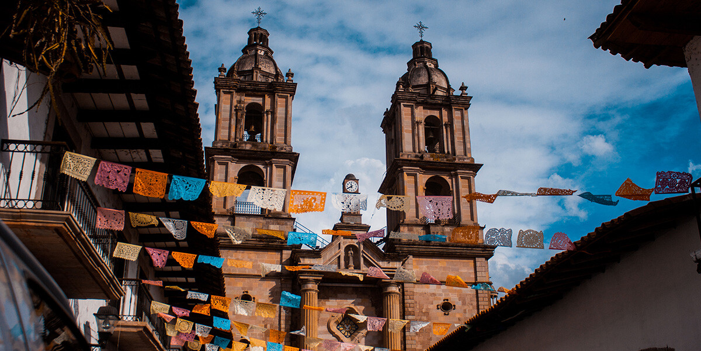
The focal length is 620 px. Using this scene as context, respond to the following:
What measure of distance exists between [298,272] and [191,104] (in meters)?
17.2

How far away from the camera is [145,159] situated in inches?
476

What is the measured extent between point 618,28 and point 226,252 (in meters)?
21.4

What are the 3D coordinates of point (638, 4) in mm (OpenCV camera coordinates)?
(3657, -2168, 7887)

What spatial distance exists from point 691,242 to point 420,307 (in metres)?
19.9

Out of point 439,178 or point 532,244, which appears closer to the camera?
point 532,244

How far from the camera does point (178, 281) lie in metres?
18.3

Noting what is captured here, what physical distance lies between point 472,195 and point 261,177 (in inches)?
756

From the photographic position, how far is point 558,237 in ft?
35.5

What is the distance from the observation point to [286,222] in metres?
28.1

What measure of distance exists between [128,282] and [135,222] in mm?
1912

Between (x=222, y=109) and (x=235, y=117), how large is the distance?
30.4 inches

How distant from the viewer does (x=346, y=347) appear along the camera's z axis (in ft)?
76.5

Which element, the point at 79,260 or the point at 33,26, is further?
the point at 79,260

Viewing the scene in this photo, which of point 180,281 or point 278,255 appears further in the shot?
point 278,255

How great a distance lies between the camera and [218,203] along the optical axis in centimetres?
2834

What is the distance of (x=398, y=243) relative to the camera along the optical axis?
28.5 meters

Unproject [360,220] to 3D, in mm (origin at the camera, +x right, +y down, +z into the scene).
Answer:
(549, 2430, 33375)

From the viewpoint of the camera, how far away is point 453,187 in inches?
1215

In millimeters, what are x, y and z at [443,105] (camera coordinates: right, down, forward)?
(4924, -3744, 33062)

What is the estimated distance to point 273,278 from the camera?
2700 centimetres

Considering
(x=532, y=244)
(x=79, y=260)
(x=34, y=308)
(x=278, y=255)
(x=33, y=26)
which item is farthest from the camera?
(x=278, y=255)

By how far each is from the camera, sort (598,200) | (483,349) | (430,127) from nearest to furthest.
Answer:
1. (598,200)
2. (483,349)
3. (430,127)
